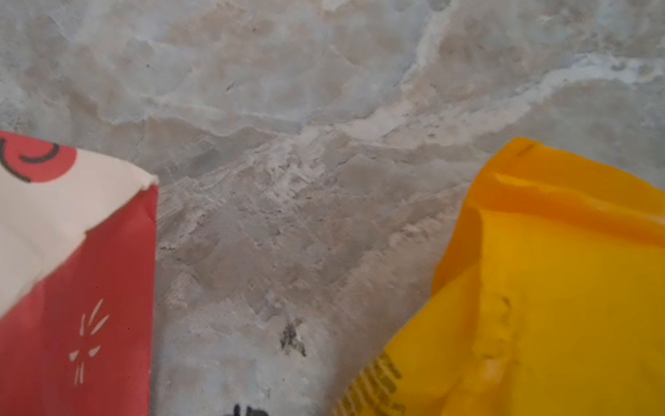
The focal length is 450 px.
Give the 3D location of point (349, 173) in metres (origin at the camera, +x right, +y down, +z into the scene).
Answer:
(0.004, -0.010, 0.144)

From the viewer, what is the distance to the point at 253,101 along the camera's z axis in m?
0.141

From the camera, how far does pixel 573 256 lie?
3.80 inches

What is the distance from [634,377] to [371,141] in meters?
0.081

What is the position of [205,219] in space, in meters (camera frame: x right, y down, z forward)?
(-0.042, 0.004, 0.140)

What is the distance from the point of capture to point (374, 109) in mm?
145

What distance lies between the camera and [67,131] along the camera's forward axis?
0.135 meters

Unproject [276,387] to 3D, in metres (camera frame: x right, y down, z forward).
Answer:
(-0.019, 0.053, 0.143)

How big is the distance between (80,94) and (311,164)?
0.081 m

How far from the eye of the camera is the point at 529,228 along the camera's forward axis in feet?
0.318

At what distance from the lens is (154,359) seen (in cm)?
13.9

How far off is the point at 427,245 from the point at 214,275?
0.067m

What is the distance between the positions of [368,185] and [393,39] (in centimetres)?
4.4

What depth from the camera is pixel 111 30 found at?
0.136 metres

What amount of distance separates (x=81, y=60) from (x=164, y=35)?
30 mm

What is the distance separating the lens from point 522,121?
0.489 ft

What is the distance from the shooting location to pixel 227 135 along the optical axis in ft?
0.461
